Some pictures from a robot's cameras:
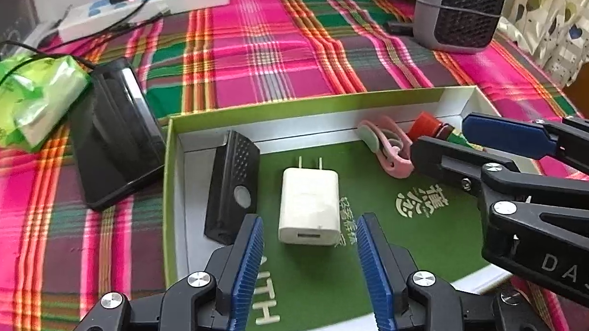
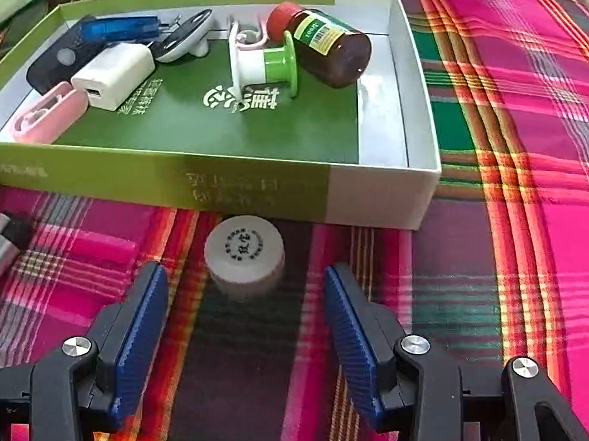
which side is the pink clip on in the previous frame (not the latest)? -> Right.
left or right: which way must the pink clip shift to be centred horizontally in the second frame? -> Right.
